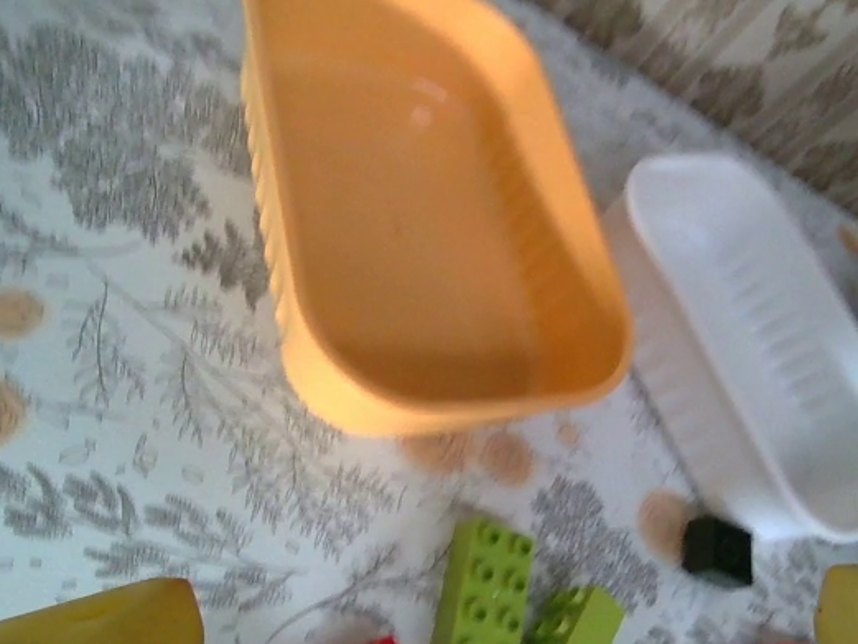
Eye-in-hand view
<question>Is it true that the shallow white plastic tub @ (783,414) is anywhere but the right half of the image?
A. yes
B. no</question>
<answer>B. no</answer>
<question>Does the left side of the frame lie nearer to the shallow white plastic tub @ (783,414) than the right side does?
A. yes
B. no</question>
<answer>B. no</answer>
